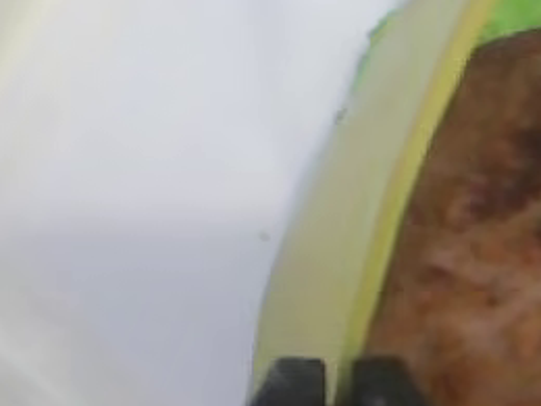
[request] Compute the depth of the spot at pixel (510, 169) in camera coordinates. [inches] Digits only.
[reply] 6.9
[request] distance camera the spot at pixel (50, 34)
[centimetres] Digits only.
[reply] 27.1
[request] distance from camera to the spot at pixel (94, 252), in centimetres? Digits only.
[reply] 25.9
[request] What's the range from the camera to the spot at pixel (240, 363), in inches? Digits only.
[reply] 9.4
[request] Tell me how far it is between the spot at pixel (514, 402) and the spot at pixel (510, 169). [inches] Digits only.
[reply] 1.6
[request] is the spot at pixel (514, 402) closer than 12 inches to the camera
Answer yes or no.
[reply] yes
